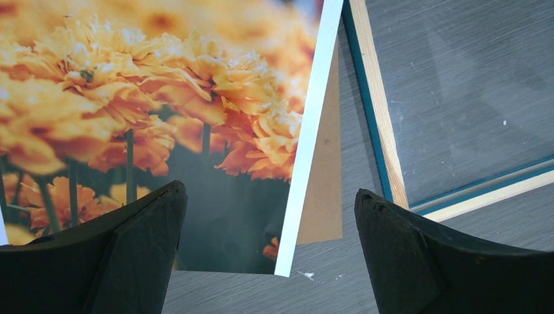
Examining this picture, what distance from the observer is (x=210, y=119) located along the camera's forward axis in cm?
25.2

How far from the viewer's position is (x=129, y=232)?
90mm

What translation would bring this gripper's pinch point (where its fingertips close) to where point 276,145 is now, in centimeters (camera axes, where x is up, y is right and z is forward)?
(3.0, 0.3, 11.8)

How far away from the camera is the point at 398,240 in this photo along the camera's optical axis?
9.7 cm

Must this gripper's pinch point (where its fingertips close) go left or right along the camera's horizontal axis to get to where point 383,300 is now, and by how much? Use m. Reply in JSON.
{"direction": "right", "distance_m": 0.045}

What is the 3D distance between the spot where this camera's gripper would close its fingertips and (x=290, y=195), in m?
0.139

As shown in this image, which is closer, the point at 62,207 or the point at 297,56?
the point at 297,56

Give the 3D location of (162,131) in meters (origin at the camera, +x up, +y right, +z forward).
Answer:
(0.023, -0.102, 0.251)

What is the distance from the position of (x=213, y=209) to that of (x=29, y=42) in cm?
20.1

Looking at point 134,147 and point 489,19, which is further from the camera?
point 489,19

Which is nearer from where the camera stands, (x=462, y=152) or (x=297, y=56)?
(x=297, y=56)

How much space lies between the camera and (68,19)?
21.4cm

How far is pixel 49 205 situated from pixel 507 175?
0.479 meters

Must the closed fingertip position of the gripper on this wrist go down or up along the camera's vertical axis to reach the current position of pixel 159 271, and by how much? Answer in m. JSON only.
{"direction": "down", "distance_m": 0.028}

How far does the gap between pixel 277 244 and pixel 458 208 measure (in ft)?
0.661

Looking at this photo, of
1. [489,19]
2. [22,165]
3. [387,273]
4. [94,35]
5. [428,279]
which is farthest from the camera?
[489,19]

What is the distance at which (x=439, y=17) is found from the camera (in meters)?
0.277

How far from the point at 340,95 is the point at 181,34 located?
156 millimetres

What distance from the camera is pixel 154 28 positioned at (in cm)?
22.3

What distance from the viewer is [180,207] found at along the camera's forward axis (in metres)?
0.140

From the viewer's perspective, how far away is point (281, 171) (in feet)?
0.906

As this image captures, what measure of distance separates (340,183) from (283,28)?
0.156 metres

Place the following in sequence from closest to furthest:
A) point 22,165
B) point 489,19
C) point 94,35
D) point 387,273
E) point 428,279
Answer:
point 428,279 < point 387,273 < point 94,35 < point 22,165 < point 489,19

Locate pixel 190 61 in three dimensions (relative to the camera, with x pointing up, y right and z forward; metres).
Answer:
(0.080, -0.072, 0.234)

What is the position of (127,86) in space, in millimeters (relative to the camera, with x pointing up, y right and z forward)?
(60, -126, 235)

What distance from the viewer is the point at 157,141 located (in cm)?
25.4

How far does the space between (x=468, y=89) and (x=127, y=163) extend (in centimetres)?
35.1
